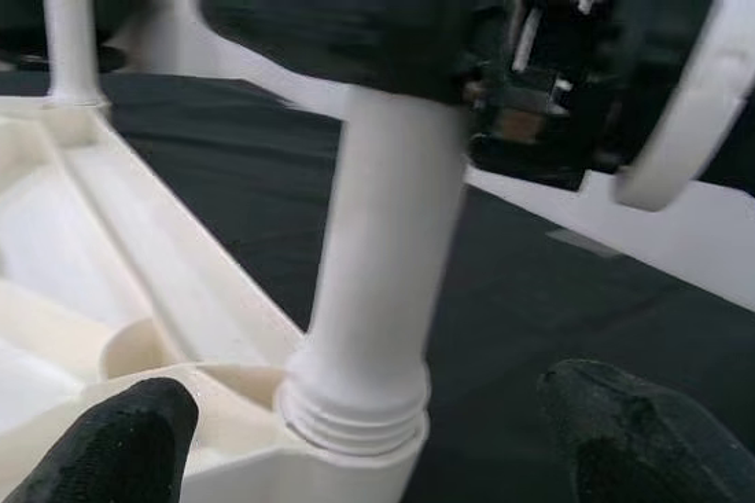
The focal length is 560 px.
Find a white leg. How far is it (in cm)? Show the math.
Position in the image: (83, 81)
Opposite edges: (49, 53), (94, 51)
Size in pixels = sqrt((94 - 49)^2 + (53 - 51)^2) = 45 px
Physical size: about 4.3 cm
Depth = focal length * physical size / size in pixels = 560 * 4.3 / 45 = 53.5 cm
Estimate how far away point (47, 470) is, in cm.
6.8
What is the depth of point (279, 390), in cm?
21.3
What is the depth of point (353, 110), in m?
0.151
